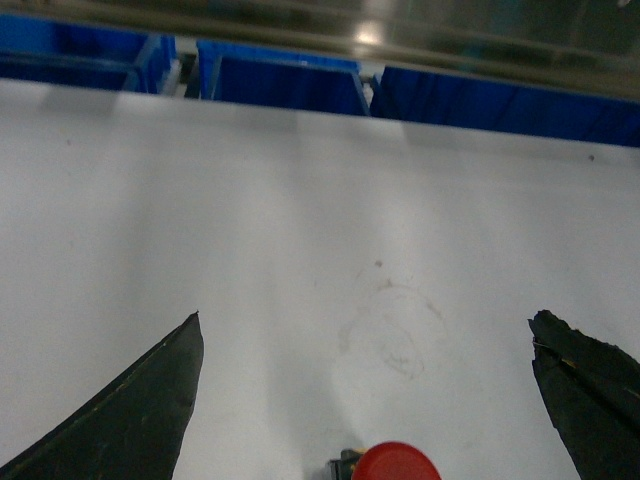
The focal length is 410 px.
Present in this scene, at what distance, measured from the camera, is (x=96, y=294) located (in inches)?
9.85

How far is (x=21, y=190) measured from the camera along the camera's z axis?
0.932 feet

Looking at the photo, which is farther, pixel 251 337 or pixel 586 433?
pixel 251 337

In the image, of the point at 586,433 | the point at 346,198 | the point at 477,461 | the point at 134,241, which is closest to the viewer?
the point at 586,433

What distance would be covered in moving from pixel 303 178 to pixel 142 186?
124 mm

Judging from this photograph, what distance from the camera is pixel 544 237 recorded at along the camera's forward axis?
35.1 centimetres

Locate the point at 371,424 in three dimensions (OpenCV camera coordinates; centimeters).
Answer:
(2.6, 10.1, 23.4)

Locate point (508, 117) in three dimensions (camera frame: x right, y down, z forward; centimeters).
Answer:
(31.6, -23.3, 70.1)

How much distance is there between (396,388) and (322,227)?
5.07 inches

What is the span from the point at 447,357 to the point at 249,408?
5.14 inches

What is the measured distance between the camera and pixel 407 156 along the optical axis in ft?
1.238

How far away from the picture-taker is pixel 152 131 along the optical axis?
0.338 meters

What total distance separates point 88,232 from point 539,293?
33.3 cm

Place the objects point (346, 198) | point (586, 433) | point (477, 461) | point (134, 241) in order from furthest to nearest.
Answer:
point (346, 198)
point (134, 241)
point (477, 461)
point (586, 433)

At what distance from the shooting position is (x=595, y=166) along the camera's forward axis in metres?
0.428

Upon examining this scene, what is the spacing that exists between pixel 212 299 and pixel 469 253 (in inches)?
7.87

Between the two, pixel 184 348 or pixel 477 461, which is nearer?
pixel 184 348

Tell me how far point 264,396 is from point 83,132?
25.8 centimetres

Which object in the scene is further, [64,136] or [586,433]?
[64,136]

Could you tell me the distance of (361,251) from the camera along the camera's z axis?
1.000ft

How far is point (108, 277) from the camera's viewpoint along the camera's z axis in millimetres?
258

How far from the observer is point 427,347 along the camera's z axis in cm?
26.9

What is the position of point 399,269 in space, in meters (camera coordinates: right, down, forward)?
(0.054, 0.014, 0.302)
